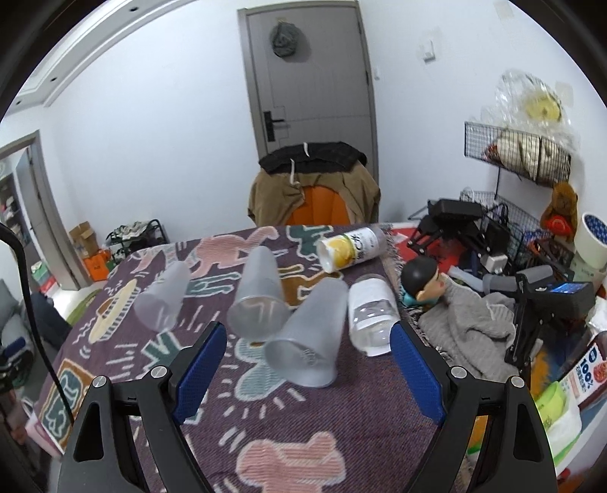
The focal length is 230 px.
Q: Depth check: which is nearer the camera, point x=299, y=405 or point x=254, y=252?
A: point x=299, y=405
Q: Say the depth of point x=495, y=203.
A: 515mm
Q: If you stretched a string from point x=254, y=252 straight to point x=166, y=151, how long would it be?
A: 1727mm
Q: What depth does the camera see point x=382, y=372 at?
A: 256mm
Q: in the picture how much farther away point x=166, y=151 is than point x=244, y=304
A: 1205mm
